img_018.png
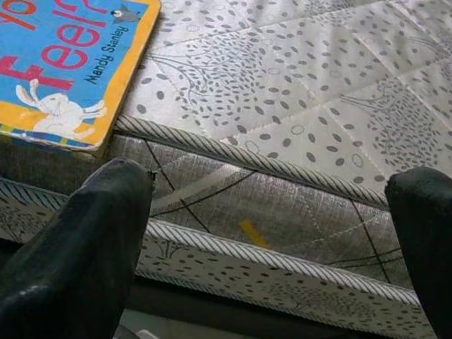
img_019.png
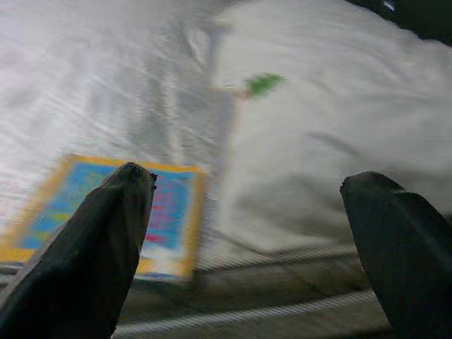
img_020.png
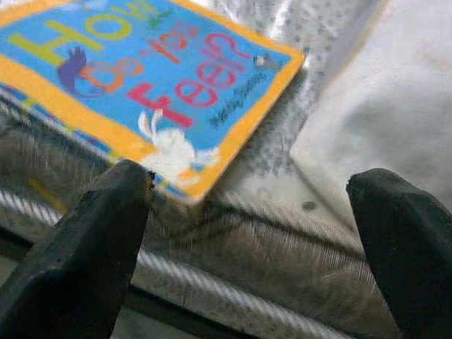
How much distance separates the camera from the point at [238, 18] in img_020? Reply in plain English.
Looks like 10.7in.
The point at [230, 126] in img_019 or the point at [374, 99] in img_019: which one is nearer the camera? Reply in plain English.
I'd say the point at [374, 99] in img_019.
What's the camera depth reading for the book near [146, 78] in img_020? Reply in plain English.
It's roughly 7.4in from the lens.
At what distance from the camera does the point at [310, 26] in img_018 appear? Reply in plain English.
13.3in from the camera.
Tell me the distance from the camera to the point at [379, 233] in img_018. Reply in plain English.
Close to 9.6in.
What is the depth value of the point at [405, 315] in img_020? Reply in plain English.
Close to 2.9in.
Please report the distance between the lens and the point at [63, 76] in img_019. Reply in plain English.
About 22.6in.
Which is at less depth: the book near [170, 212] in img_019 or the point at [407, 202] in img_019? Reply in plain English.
That's the point at [407, 202] in img_019.
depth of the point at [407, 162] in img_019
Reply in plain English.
Maybe 10.3in.
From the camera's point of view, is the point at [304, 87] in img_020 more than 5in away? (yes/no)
yes
